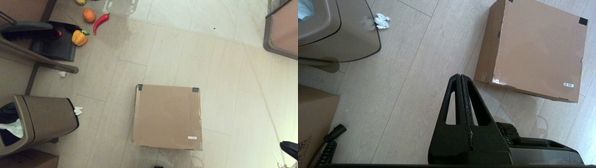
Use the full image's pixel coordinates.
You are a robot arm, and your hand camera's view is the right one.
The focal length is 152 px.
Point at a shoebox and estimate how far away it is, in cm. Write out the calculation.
Pixel: (538, 49)
Endpoints: (484, 36), (582, 59)
Apparent size = sqrt((582 - 484)**2 + (59 - 36)**2) = 101 px
True size ~ 37.5 cm
Depth = focal length * true size / apparent size = 152 * 37.5 / 101 = 56.4 cm
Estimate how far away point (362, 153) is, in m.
0.607
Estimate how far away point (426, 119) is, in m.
0.643
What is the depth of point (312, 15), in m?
0.254
